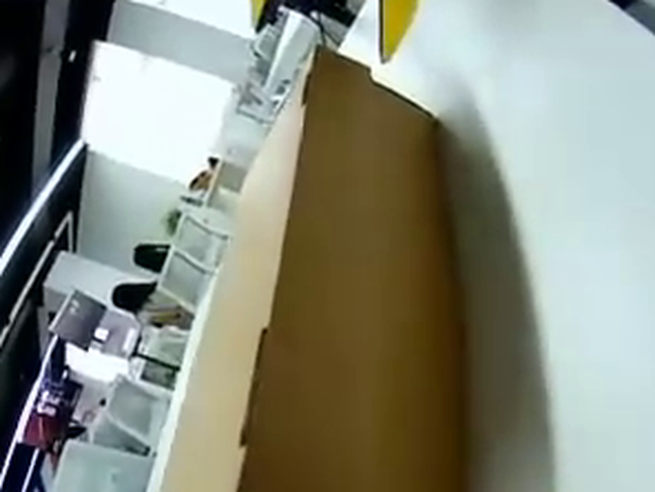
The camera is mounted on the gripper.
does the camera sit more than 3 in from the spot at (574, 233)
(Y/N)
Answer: Y
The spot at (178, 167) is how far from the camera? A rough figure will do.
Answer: 545 cm
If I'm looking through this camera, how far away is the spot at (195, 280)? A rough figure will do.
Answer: 321 cm
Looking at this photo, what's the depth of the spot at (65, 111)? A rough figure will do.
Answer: 461 cm
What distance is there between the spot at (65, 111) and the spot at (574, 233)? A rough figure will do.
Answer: 560 cm
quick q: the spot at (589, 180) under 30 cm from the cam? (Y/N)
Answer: Y
